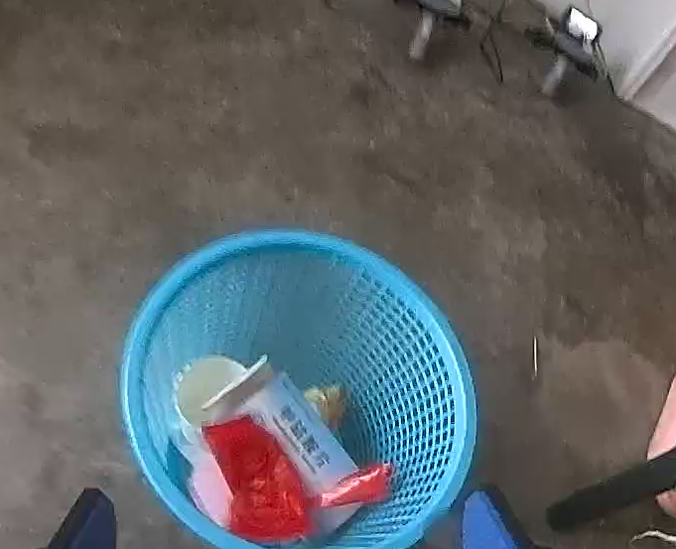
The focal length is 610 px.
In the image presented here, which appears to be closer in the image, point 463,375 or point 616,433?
point 463,375

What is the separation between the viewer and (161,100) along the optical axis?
0.81 metres

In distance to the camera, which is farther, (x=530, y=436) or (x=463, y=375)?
(x=530, y=436)

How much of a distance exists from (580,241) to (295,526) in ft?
2.24

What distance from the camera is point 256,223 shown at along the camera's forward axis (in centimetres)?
74.2

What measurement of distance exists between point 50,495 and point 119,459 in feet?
0.26

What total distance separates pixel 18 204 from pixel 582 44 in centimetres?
105.8

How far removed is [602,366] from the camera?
807mm

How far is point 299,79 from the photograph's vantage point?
911mm

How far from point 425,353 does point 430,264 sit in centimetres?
32.4

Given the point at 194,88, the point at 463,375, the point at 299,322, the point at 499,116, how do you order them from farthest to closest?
the point at 499,116 → the point at 194,88 → the point at 299,322 → the point at 463,375

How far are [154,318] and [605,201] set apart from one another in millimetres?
870

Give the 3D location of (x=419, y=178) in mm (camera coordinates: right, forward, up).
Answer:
(118, 874, 140)

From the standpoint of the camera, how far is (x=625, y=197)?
1.05 metres

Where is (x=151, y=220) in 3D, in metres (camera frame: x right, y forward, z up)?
(-0.219, 0.698, 0.066)

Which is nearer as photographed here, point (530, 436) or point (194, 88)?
point (530, 436)

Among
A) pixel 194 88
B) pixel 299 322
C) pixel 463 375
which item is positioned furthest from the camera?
pixel 194 88

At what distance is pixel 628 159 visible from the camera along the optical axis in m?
1.13

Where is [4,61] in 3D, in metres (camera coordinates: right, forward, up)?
(-0.481, 0.767, 0.331)

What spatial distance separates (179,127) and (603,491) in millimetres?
692

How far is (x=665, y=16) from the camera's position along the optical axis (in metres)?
1.12

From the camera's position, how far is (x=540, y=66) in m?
1.19

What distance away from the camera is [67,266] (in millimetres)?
633
